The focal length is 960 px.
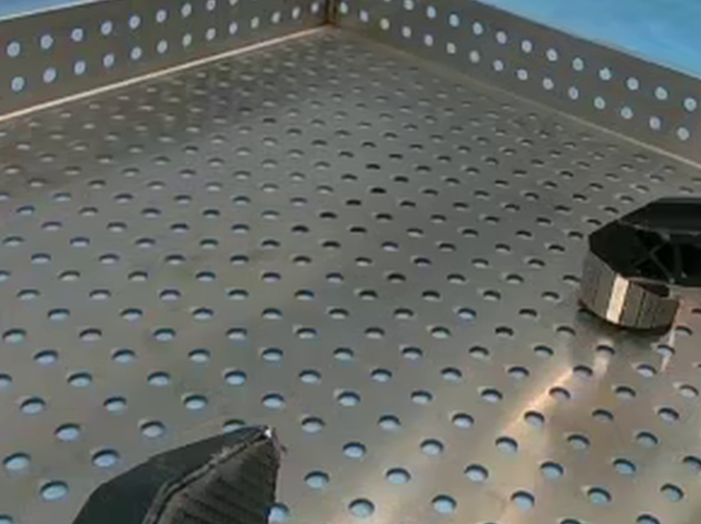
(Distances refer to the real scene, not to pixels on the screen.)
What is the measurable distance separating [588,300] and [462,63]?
0.733 feet

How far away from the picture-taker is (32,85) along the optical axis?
43.2 cm

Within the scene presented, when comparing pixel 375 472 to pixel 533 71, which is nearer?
pixel 375 472

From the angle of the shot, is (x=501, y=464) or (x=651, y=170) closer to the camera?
(x=501, y=464)

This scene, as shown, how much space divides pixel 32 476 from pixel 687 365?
0.635 ft

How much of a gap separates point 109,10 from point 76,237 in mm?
146

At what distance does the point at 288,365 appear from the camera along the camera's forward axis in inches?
11.35

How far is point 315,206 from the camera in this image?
372 millimetres

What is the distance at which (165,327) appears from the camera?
0.303 m

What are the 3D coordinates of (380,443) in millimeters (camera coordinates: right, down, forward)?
(8, 50, 259)

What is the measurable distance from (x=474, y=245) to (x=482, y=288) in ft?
0.099

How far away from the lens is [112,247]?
0.340 metres

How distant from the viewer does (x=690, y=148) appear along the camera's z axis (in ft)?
1.429

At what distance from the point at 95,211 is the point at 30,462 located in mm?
131

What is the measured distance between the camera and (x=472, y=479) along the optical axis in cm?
24.8

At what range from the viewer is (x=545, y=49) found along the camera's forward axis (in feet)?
1.559

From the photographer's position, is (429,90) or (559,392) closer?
(559,392)

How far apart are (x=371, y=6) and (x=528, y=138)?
148mm

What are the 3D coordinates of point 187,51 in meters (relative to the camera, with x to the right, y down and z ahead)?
(-0.078, -0.102, 0.486)

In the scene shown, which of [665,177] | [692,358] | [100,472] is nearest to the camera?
[100,472]

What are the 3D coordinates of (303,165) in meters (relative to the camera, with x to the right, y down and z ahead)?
(-0.019, -0.039, 0.401)

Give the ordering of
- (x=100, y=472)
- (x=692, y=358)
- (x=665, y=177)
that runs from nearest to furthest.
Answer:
(x=100, y=472) < (x=692, y=358) < (x=665, y=177)

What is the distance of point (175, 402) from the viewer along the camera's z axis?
27.3 cm
